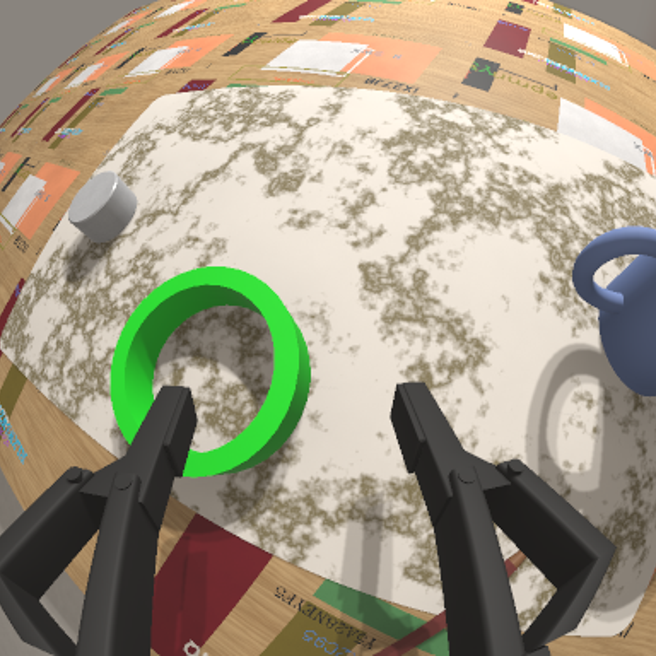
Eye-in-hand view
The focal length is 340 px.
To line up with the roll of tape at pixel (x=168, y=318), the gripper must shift left.
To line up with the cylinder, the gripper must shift left.
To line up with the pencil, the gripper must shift right.
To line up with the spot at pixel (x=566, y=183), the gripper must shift right.
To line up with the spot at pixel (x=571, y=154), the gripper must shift right.
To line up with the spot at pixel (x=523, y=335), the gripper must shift right.
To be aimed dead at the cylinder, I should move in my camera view up.
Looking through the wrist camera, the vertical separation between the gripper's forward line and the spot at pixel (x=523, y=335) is 0.6cm up.
